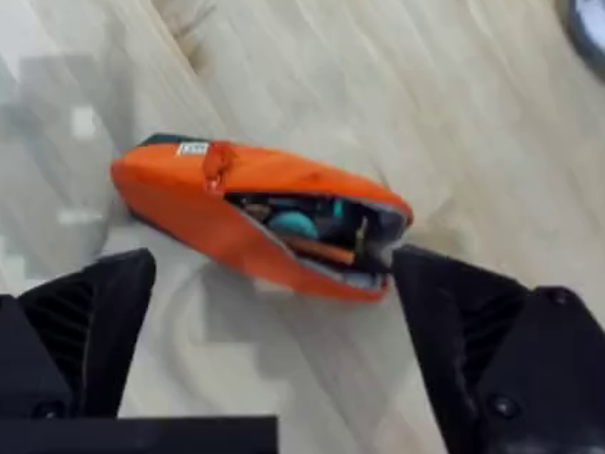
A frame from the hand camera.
Operator: Depth of the bag at [220, 210] from the viewer, in centimetres? No need to be exact.
Robot: 36 cm.
Operator: i need the depth for pixel [328, 232]
Report lengths in centimetres. No need to be exact.
Robot: 43 cm.
Operator: camera to pixel [227, 280] distance pls
Report lengths in centimetres. No need to be exact.
Robot: 45 cm.
Operator: how far the bag at [220, 210] from pixel [572, 61]
Report lengths in centimetres. No need to be exact.
Robot: 33 cm.
